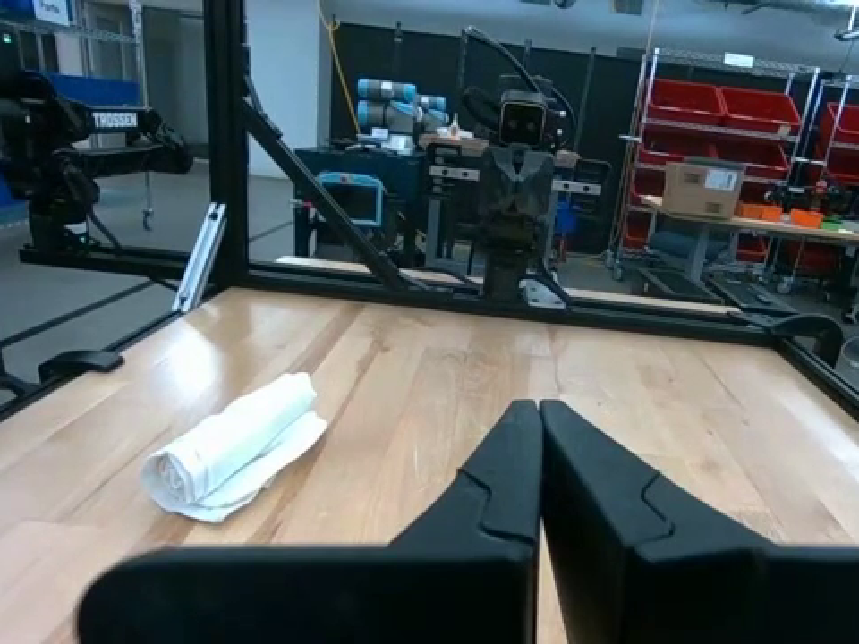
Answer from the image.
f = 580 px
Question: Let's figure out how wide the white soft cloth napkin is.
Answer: approximately 5 centimetres

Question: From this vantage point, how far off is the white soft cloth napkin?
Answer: approximately 34 centimetres

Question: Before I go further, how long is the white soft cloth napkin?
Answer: approximately 12 centimetres

